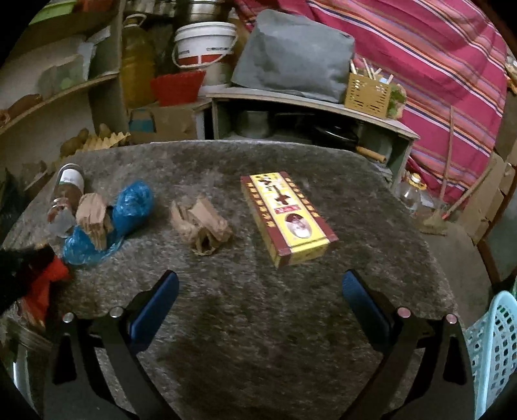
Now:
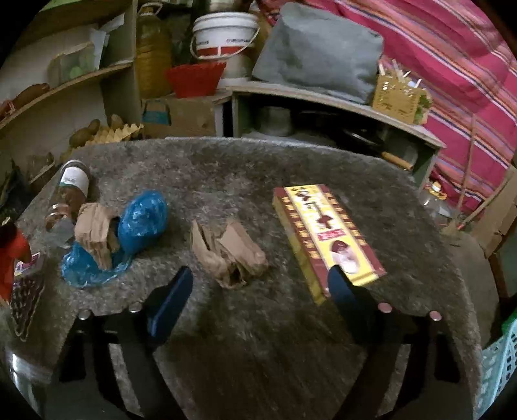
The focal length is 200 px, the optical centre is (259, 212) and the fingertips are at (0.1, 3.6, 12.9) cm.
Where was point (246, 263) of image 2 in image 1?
[212, 229]
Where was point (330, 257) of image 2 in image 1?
[284, 225]
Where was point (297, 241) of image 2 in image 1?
[258, 216]
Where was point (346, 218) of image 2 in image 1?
[302, 196]
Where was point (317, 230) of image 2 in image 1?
[275, 206]
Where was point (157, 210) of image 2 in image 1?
[144, 195]
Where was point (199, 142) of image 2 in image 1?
[180, 144]
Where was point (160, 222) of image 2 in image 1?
[146, 205]
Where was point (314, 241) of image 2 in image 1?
[272, 214]
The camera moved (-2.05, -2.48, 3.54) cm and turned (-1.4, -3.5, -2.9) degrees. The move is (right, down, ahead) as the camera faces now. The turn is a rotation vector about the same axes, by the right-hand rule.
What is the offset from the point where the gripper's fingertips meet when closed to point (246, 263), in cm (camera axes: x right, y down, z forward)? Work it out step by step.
Match in image 1: (212, 229)
Lens distortion: small
With the camera's turn undone = (212, 229) rotated by (1.4, 3.5, 2.9) degrees = (224, 222)
Disparity in y = 222 − 263 = -41 px
Pixels from centre = 222 − 212 = 10 px
Depth = (focal length × move down − pixels from centre × move ahead) / disparity = (200 × (-2.48) − 10 × 3.54) / (-41) = (-496 − 35.4) / (-41) = -531.4 / (-41) = 13.0 cm
Right of the camera = (x − centre x) × depth / focal length = (246 − 259) × 13.0 / 200 = -0.8 cm
Down from the camera = (y − centre y) × depth / focal length = (263 − 212) × 13.0 / 200 = 3.3 cm
From the fingertips = (right, down, depth) − fingertips = (-0.8, 3.3, 13.0) − (0.1, 3.6, 12.9) = (-0.9, -0.3, 0.1) cm
Between the fingers? yes
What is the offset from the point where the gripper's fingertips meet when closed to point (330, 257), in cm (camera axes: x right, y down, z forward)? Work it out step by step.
Match in image 1: (284, 225)
Lens distortion: small
With the camera's turn undone = (284, 225) rotated by (1.4, 3.5, 2.9) degrees = (296, 222)
Disparity in y = 222 − 257 = -35 px
Pixels from centre = 222 − 212 = 10 px
Depth = (focal length × move down − pixels from centre × move ahead) / disparity = (200 × (-2.48) − 10 × 3.54) / (-35) = (-496 − 35.4) / (-35) = -531.4 / (-35) = 15.2 cm
Right of the camera ≈ 5.8 cm
Down from the camera ≈ 3.6 cm
From the fingertips = (right, down, depth) − fingertips = (5.8, 3.6, 15.2) − (0.1, 3.6, 12.9) = (5.7, 0.0, 2.3) cm
Between the fingers? no
